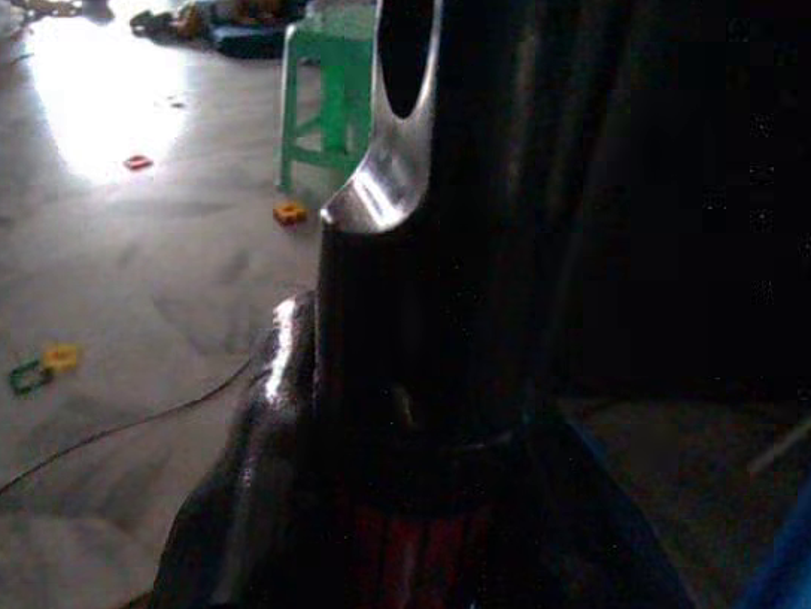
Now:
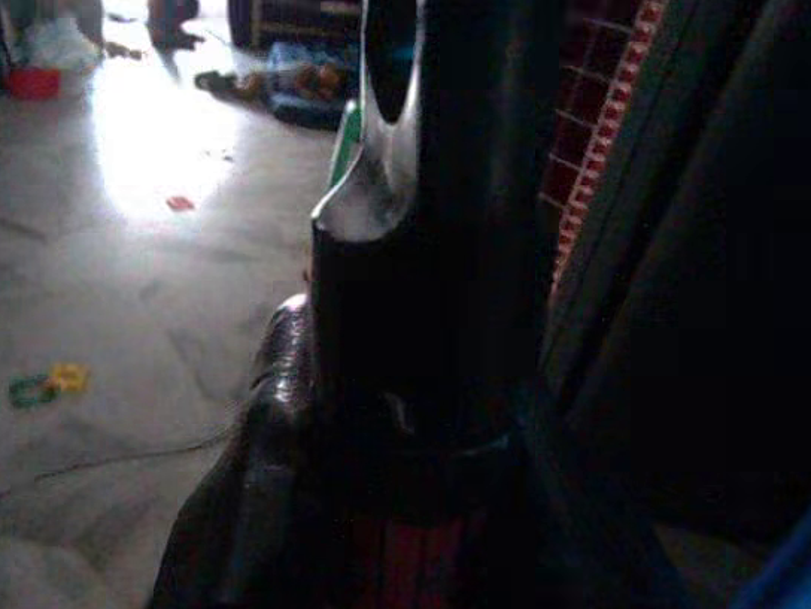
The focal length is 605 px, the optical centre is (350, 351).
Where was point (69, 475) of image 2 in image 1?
[82, 449]
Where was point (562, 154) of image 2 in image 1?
hidden
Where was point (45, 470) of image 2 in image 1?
[59, 449]
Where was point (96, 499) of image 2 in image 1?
[112, 467]
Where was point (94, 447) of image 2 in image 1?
[101, 418]
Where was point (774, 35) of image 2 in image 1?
out of view
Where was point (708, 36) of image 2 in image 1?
out of view
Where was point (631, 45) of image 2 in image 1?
out of view
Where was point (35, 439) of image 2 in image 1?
[43, 421]
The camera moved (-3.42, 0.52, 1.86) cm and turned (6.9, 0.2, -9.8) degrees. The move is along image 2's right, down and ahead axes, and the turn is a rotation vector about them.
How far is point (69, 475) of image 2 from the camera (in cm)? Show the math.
Same point in image 1: (82, 449)
Lens distortion: small
With the camera's turn undone = (82, 449) rotated by (-6.9, -0.2, 9.8) degrees = (54, 476)
Parallax in x = 54 - 69 = -15 px
Pixels from centre = 54 - 350 = -296 px
Depth = (focal length * move right - pixels from centre * move ahead) / parallax = (605 * (-3.42) - (-296) * 1.86) / (-15) = (-2069.1 - (-550.56)) / (-15) = -1518.54 / (-15) = 101.2 cm
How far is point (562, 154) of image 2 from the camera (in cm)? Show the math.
Same point in image 1: hidden, so can't triangulate
Estimated depth ~ 77.2 cm
